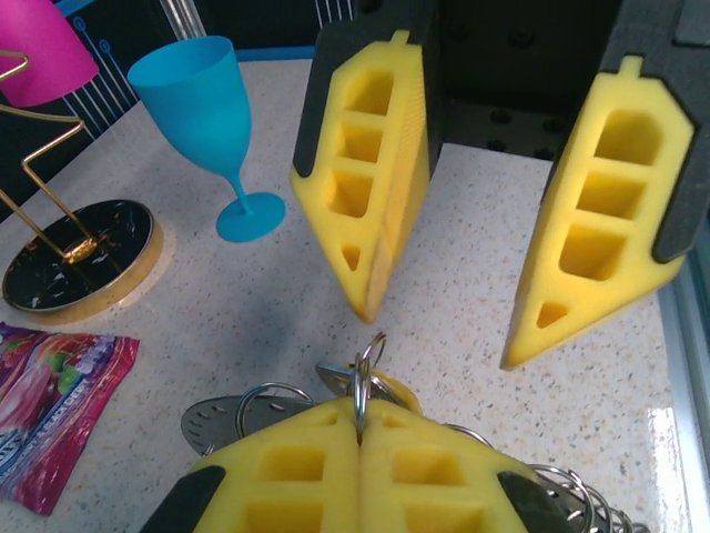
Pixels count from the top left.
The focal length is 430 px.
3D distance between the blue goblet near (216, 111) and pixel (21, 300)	263mm
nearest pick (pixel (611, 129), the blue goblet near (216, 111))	pixel (611, 129)
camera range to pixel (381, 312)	345mm
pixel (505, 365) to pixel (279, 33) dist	797mm
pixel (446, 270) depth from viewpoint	362mm
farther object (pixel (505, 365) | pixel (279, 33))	pixel (279, 33)
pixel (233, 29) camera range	767mm
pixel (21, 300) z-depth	398mm
